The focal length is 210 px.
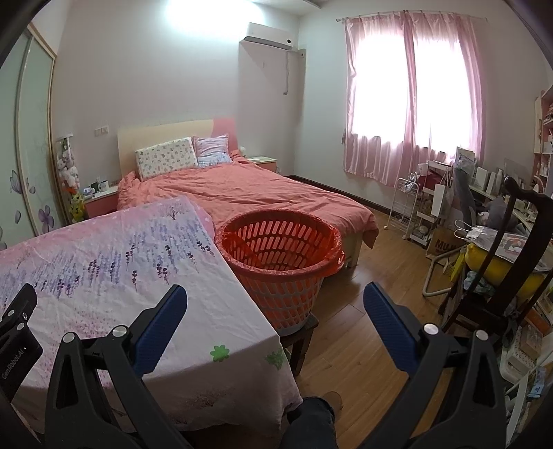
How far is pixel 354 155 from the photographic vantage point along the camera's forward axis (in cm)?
251.9

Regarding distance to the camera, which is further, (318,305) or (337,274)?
(337,274)

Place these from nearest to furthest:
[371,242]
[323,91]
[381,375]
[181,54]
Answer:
[381,375] → [371,242] → [181,54] → [323,91]

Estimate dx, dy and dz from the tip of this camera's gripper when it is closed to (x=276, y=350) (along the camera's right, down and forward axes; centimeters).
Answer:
(-0.1, 12.8, 11.7)

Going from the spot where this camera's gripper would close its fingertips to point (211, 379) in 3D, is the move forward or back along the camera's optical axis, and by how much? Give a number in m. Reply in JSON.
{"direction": "forward", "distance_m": 0.074}

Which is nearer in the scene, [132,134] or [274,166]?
[132,134]

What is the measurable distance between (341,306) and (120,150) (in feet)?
8.200

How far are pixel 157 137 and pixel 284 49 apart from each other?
7.701ft

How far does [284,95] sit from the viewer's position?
283.7cm

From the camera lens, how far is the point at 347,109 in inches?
92.20

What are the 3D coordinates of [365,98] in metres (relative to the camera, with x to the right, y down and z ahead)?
(1.075, -1.537, 2.102)

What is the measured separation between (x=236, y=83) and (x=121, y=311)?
9.601 feet

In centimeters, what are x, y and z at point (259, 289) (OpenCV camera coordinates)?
(-3.3, 12.1, 38.6)

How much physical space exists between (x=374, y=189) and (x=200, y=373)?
2717 mm

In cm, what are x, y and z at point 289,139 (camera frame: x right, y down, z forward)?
(21.0, -138.1, 323.0)

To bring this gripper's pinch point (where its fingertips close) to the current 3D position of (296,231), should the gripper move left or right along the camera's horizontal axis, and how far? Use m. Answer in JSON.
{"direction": "right", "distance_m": 0.054}

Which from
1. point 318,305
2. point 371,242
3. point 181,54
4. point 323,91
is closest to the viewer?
point 318,305

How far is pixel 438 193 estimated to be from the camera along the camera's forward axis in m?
1.384

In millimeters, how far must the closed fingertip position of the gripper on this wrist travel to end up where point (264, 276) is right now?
243

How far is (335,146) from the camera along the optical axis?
9.024 feet

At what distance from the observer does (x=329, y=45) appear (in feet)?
7.153

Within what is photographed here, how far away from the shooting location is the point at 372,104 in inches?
80.91

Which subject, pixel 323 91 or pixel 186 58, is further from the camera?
pixel 323 91

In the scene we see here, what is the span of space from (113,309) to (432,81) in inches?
105.11

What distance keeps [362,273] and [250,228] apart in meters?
1.140

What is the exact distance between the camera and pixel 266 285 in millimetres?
374

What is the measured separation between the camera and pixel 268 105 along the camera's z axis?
2759mm
